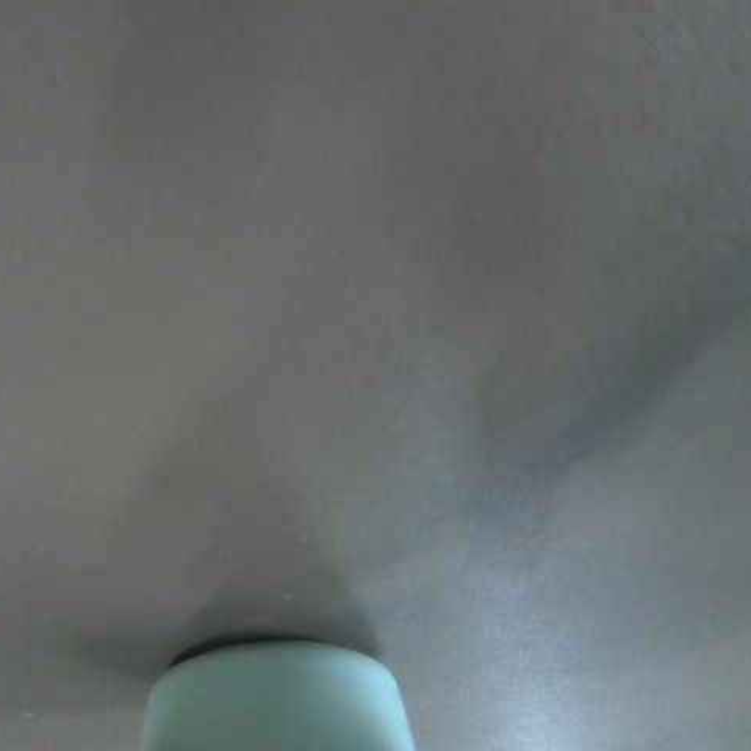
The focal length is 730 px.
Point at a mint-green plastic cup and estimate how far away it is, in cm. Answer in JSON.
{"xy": [262, 695], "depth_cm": 14.4}
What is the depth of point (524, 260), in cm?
7.1
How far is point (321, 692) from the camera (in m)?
0.145
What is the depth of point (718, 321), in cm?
8.0
